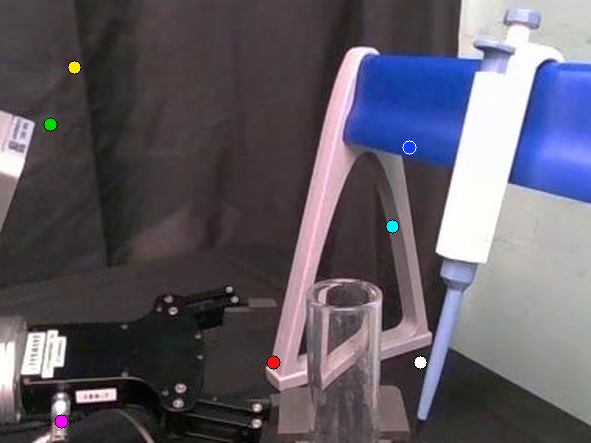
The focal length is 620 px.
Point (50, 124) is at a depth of 685 millimeters.
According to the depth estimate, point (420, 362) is 568 millimeters from the camera.
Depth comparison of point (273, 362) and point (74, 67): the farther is point (74, 67).
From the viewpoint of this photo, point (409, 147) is 419 millimeters away.
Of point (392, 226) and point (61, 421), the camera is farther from point (392, 226).
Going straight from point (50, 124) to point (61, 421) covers 456 millimeters.
